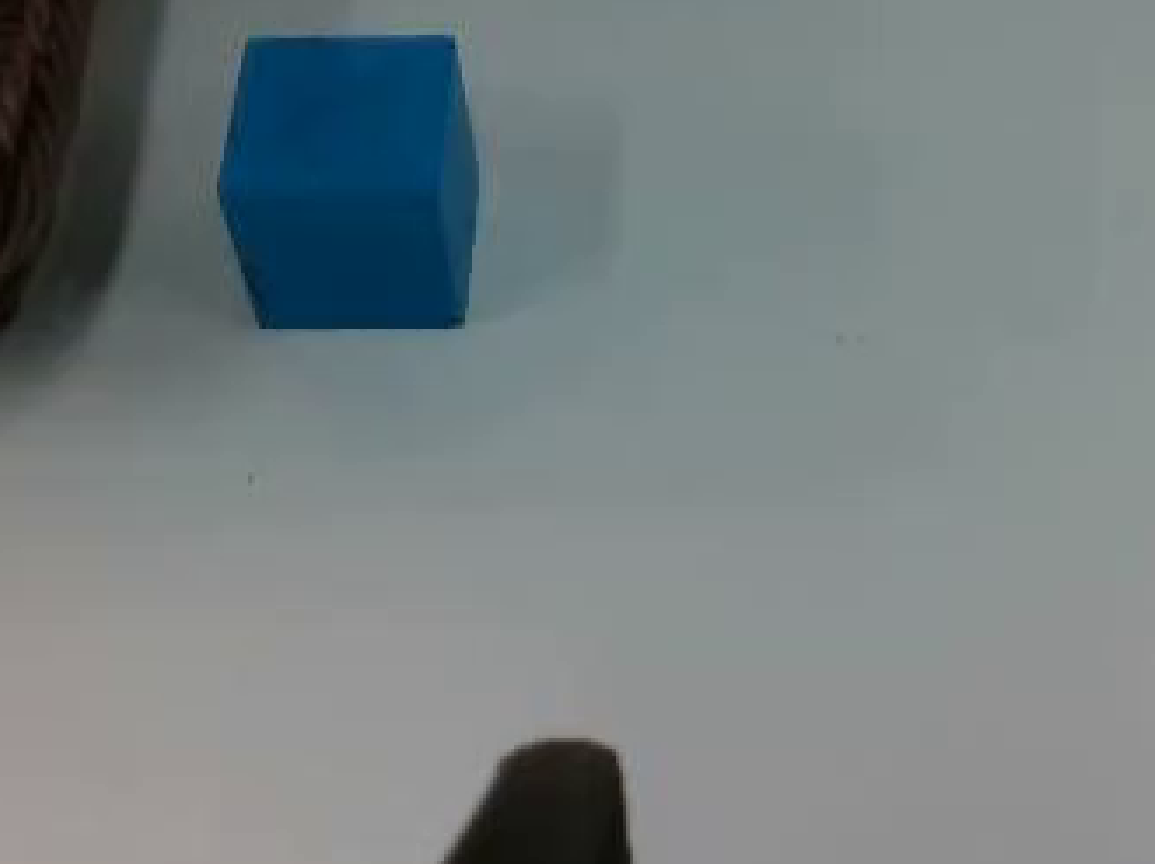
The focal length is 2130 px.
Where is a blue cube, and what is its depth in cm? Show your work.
Pixel: (344, 180)
Endpoints: (348, 36), (348, 327)
Size in pixels = 327 − 36 = 291 px
Real size ≈ 6.8 cm
Depth = focal length × real size / size in pixels = 2130 × 6.8 / 291 = 49.8 cm
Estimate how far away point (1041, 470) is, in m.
0.473
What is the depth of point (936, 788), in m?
0.423
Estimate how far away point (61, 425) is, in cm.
48.8
